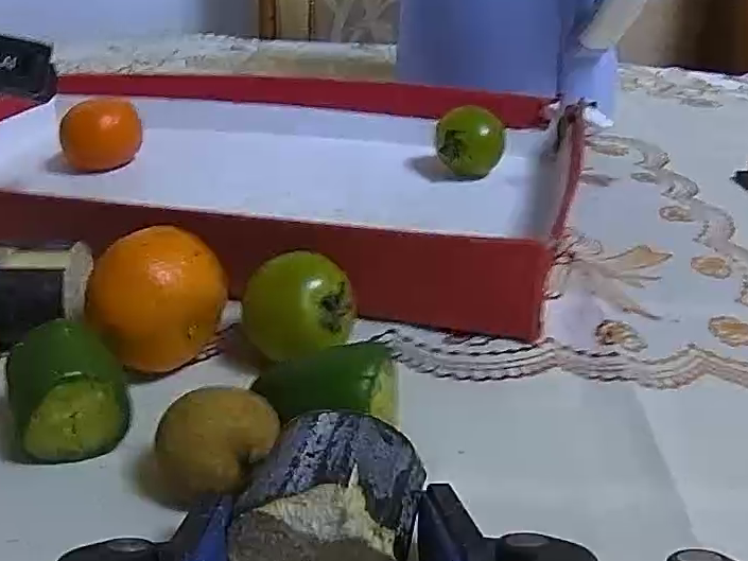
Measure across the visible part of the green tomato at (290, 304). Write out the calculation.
Physical size: about 3.3 cm
Edge pixels: (242, 317), (351, 290)
Size in the image = sqrt((351 - 242)^2 + (317 - 290)^2) = 112 px
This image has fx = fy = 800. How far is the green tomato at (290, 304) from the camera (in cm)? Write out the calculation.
Depth = focal length * physical size / size in the image = 800 * 3.3 / 112 = 23.6 cm
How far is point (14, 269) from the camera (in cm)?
23.7
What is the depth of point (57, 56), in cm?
69.9
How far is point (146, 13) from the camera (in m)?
1.04
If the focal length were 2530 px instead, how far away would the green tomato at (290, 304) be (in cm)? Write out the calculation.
Depth = focal length * physical size / size in the image = 2530 * 3.3 / 112 = 74.5 cm
